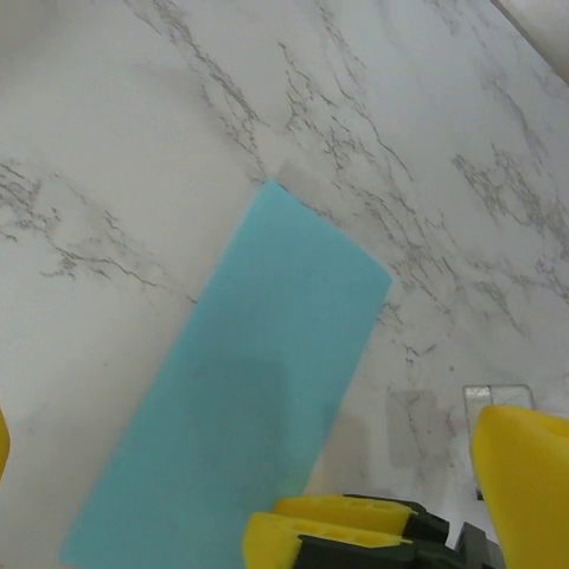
Is the separation between the rectangle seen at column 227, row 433 and the tool tip below 63 mm? Write 1 for yes and 0 for no.
0
